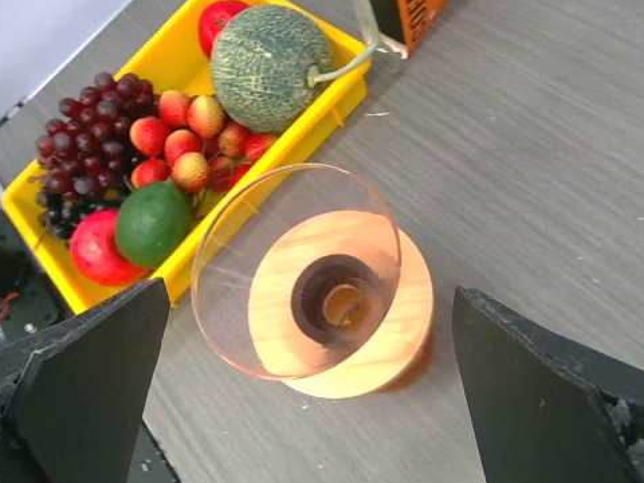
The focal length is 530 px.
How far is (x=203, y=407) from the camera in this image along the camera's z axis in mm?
483

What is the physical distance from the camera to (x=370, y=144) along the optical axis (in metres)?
0.526

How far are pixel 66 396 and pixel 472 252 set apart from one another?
0.405m

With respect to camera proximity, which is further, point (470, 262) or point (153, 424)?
point (153, 424)

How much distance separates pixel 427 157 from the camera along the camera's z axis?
1.646 ft

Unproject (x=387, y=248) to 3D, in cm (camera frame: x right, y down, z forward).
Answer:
(4.0, 0.5, 32.8)

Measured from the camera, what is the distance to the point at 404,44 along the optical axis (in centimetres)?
52.7

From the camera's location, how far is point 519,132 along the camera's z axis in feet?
1.580

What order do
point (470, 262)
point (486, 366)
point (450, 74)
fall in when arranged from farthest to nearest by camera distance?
point (450, 74) → point (470, 262) → point (486, 366)

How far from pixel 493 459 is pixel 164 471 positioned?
43.0 centimetres

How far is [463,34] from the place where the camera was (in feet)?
1.764

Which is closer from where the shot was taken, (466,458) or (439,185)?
(466,458)

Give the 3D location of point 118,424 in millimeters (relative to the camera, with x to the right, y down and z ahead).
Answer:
(-46, 41, 117)

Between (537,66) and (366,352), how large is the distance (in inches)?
13.71

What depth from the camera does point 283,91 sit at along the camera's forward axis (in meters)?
0.470

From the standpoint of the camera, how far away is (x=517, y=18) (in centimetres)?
52.5

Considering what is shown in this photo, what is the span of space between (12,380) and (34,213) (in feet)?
1.882

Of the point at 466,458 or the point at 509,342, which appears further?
the point at 466,458

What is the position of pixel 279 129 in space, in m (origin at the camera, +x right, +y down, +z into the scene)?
(-0.041, -0.108, 0.506)

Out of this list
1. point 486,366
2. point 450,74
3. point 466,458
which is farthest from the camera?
point 450,74

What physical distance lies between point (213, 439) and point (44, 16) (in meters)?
0.648

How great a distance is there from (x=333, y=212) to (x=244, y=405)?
8.66 inches

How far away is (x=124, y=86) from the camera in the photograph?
21.26 inches
